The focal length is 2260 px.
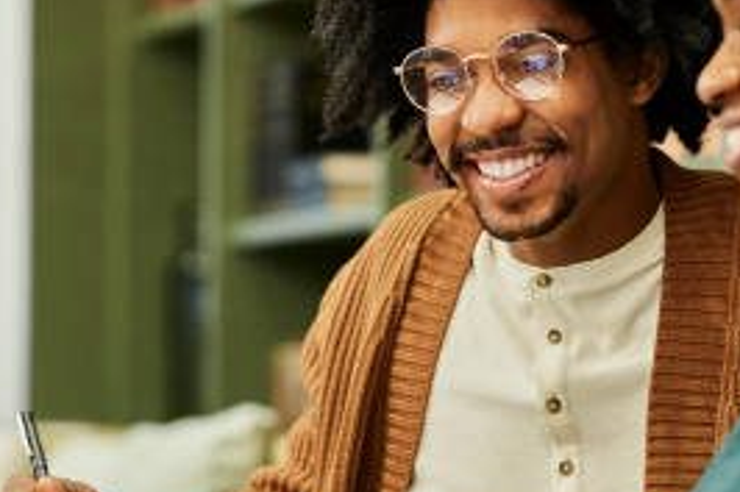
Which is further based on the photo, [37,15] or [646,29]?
[37,15]

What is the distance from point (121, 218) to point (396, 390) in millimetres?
3042

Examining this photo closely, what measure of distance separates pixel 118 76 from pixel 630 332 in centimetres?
320

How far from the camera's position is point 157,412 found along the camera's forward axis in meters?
5.04

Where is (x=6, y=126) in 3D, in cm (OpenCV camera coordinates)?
(-82, -27, 518)

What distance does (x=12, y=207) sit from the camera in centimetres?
512

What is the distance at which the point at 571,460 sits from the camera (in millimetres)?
1938

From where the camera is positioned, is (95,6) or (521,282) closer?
(521,282)

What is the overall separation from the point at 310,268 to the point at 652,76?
2.48m

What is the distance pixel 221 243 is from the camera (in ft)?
14.4

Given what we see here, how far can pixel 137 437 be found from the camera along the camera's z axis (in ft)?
11.7

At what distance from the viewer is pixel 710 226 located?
1.95 meters

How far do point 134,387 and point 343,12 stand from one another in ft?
9.75

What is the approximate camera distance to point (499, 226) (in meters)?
1.95

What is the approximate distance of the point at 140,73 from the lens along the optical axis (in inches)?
198

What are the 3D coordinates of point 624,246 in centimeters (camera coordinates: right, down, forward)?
(23, 0, 201)

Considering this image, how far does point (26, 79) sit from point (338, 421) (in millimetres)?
3131

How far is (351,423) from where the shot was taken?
79.1 inches

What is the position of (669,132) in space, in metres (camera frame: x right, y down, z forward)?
(0.29, -0.11, 2.15)

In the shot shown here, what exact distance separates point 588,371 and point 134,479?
1.48 metres
